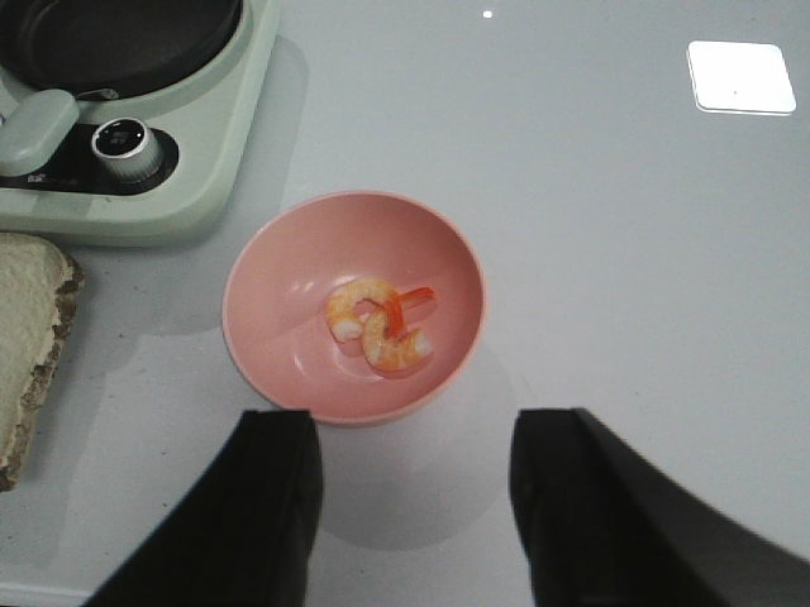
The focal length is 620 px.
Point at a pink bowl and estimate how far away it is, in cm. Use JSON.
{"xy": [336, 239], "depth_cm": 36.5}
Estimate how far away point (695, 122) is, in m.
0.45
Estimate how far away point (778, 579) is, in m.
0.07
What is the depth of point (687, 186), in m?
0.42
